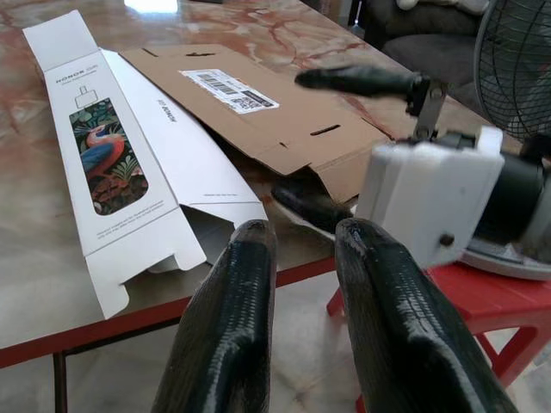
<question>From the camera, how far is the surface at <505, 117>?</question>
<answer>That's 0.454 m.</answer>
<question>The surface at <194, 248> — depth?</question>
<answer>0.180 m, roughly.</answer>
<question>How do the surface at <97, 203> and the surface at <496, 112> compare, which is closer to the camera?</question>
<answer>The surface at <97, 203>, by the look of it.</answer>
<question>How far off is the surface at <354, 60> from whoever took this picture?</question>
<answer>Close to 0.506 m.</answer>
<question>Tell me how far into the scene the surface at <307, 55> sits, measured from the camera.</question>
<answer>0.507 m.</answer>
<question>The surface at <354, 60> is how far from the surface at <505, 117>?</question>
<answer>~0.216 m</answer>
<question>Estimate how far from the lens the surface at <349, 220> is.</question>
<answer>About 0.094 m from the camera.</answer>
